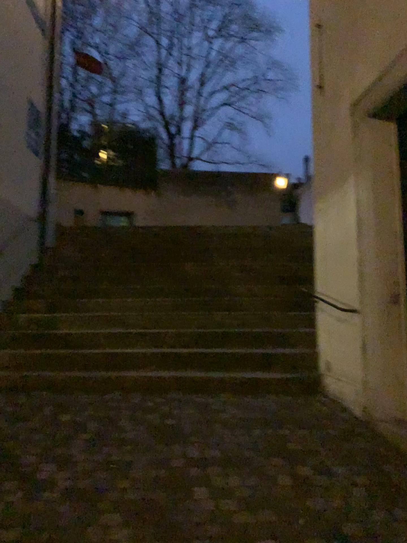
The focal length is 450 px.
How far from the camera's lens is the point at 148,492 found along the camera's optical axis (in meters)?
2.18

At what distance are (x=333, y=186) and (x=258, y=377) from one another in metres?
1.74

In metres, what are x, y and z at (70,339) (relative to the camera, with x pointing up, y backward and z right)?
(-0.76, -4.65, -1.36)

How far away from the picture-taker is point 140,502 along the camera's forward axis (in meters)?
2.09

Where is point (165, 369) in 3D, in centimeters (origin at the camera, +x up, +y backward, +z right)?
(-94, -411, -34)

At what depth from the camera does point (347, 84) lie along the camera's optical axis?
3.27 meters

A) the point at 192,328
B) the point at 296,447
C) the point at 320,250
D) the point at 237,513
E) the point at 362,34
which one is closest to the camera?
the point at 237,513

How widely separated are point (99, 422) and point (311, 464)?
1400 mm

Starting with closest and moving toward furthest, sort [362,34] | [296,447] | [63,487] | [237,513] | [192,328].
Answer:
1. [237,513]
2. [63,487]
3. [296,447]
4. [362,34]
5. [192,328]

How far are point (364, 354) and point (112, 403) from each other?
184cm

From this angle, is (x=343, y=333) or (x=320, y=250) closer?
(x=343, y=333)

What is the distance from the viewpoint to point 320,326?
3777 mm

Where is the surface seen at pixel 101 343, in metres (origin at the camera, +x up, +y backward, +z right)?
(-0.79, -4.56, -1.02)

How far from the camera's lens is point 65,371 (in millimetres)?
4129

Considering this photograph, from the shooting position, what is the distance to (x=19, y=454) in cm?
258

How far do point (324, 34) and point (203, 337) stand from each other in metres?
2.99

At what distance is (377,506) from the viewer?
2.08 meters

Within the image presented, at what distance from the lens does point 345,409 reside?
3.23 meters

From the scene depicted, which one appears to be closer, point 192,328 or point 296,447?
point 296,447

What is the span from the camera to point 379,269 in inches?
118

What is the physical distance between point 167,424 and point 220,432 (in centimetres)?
37

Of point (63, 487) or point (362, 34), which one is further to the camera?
point (362, 34)

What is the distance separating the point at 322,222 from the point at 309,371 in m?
1.37
